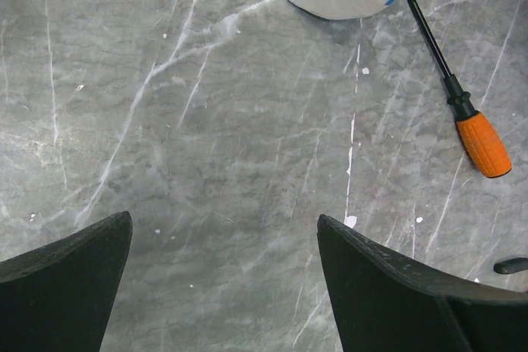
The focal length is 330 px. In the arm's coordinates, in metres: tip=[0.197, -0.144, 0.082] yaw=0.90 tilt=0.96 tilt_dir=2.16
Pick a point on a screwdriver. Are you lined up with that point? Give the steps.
Screwdriver: pixel (484, 146)
Where the gripper would land if it went straight down: (182, 209)
Gap right in the picture ≈ 0.271 m
Gap up in the picture ≈ 0.056 m
Picture right, in the arm's axes = (cos(yaw), sin(yaw)) = (cos(0.90), sin(0.90)) = (0.622, 0.783)
Picture up, in the arm's axes = (-sin(yaw), cos(yaw)) = (-0.783, 0.622)
Move = gap right × picture right + gap up × picture up = 0.271 × (0.622, 0.783) + 0.056 × (-0.783, 0.622) = (0.125, 0.247) m
New position = tip + move = (0.197, -0.144) + (0.125, 0.247) = (0.322, 0.103) m
Length of the move = √(0.125² + 0.247²) = 0.277 m
Lined up (within 0.02 m)? 0.277 ≥ 0.02, so no
